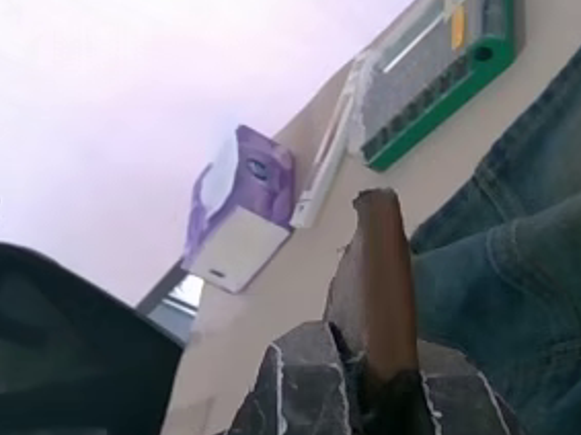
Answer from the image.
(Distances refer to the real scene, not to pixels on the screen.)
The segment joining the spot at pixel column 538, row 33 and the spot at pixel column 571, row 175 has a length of 13.2 cm.
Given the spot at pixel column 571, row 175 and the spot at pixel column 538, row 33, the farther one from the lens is the spot at pixel column 538, row 33.
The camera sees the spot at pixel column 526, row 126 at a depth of 42.0 cm.
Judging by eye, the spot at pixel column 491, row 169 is 43.2 cm from the camera.
